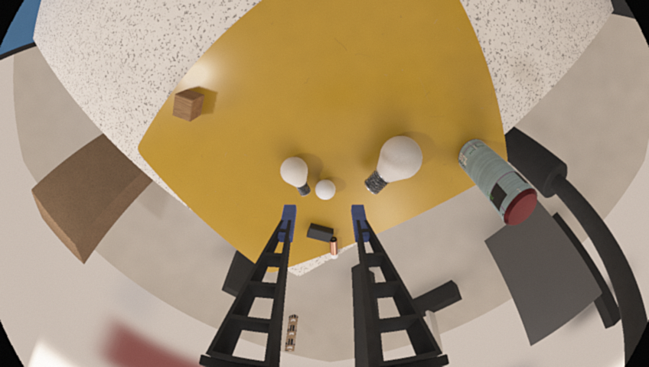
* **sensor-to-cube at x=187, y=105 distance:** 23 cm.
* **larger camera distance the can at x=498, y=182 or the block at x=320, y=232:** The block.
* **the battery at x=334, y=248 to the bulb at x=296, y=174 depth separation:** 11 cm.
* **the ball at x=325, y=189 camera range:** 30 cm.
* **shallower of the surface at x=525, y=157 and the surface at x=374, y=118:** The surface at x=374, y=118.
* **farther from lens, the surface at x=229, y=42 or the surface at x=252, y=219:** The surface at x=252, y=219.
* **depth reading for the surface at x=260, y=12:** 19 cm.
